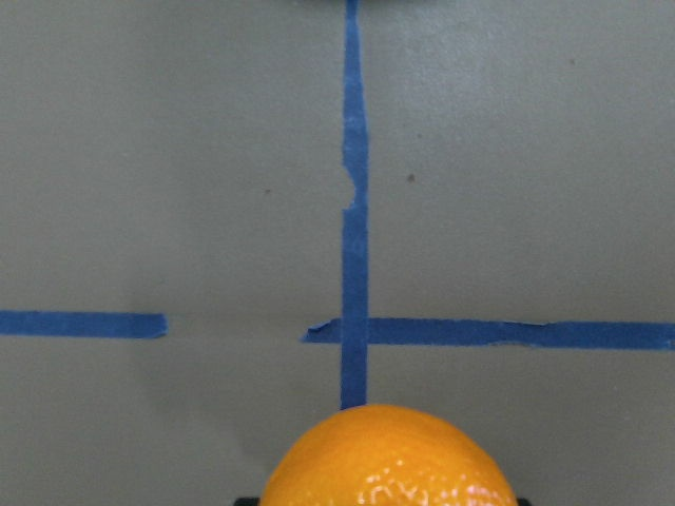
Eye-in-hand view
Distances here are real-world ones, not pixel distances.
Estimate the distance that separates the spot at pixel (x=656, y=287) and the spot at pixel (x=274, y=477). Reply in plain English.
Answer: They're about 148 mm apart.
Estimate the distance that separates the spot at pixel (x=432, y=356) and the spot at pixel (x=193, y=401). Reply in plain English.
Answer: They're about 92 mm apart.
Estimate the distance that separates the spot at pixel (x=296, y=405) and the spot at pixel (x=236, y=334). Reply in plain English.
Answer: They're about 35 mm apart.
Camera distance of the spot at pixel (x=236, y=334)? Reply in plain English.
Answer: Its depth is about 186 mm.
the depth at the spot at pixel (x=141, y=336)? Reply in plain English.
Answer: It's roughly 188 mm from the lens.
